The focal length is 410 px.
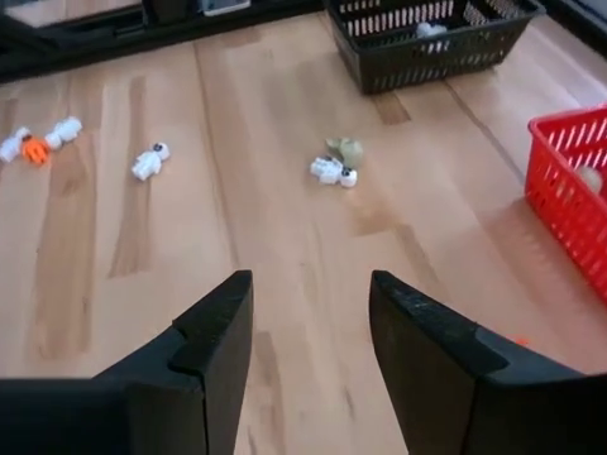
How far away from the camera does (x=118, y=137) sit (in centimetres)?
36.1

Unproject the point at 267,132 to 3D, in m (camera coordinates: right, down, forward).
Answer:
(-0.031, -0.081, 0.349)

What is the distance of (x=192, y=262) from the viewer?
27.9cm

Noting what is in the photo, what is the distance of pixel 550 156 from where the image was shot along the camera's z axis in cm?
24.2

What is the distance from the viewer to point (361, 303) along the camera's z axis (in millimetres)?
253

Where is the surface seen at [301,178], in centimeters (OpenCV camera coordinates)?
(-0.2, -3.7, 31.6)

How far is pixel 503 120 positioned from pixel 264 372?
0.884 feet

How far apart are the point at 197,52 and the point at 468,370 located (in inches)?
17.55

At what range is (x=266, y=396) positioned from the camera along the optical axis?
22.5 centimetres

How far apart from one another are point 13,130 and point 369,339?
382mm

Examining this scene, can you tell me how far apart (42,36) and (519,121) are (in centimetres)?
46.3

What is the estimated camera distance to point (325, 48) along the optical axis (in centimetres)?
41.8

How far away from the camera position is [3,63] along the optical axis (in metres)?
0.420

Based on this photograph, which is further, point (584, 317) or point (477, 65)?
point (477, 65)

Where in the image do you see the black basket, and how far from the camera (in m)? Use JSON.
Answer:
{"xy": [431, 38], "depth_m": 0.326}

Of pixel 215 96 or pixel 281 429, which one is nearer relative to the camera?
pixel 281 429

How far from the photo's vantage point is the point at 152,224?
0.300 meters

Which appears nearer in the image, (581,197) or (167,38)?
(581,197)
